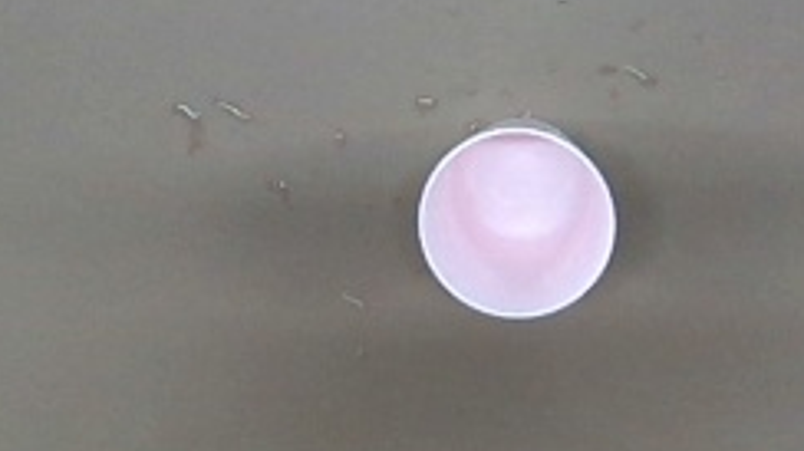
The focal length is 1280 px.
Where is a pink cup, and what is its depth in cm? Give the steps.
Pixel: (515, 212)
Opposite edges: (449, 291), (584, 156)
Apparent span = √((584 − 449)² + (291 − 156)²) = 191 px
Actual span ≈ 8.4 cm
Distance from the camera = focal length × actual span ÷ apparent span = 1280 × 8.4 ÷ 191 = 56.3 cm
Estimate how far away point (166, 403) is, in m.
0.594
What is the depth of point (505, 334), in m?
0.588
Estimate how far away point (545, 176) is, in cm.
56.4
